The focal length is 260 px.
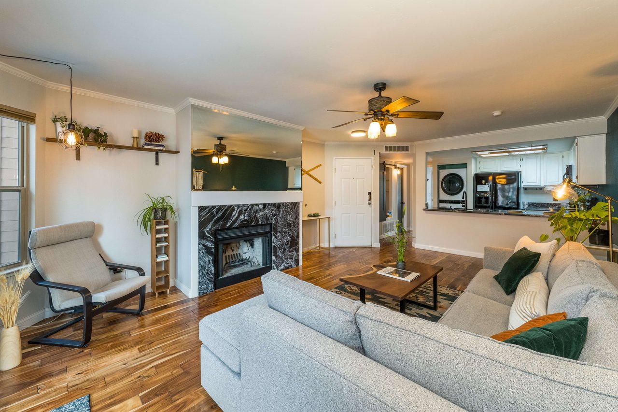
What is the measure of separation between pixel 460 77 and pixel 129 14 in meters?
2.88

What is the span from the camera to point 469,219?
5.27 m

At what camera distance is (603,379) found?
23.9 inches

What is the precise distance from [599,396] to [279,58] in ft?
8.45

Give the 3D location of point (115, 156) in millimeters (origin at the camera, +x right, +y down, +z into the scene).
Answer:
(-2381, -605, 3166)

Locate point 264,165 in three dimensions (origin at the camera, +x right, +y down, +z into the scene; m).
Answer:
(-0.69, -0.63, 4.04)

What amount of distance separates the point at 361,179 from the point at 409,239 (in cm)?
236

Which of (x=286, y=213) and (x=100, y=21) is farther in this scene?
(x=286, y=213)

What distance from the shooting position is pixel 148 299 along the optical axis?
3.16 meters

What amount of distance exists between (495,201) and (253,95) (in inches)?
238

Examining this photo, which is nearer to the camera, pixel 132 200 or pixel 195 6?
pixel 195 6

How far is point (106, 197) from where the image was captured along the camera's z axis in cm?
311

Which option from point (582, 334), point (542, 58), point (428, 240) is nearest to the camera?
point (582, 334)

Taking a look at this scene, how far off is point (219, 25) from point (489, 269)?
346 centimetres

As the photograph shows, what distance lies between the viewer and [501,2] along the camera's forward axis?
1.59 meters

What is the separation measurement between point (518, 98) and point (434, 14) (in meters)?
2.30

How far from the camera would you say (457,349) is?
79cm

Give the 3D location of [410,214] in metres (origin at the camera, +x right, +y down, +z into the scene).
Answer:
(3.26, 0.26, 8.27)

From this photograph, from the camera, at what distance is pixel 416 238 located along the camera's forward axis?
6.06 meters

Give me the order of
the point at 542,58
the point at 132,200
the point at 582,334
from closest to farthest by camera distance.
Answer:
the point at 582,334 → the point at 542,58 → the point at 132,200

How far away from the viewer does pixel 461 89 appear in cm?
294

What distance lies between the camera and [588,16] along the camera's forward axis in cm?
172

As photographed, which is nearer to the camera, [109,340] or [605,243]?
[109,340]
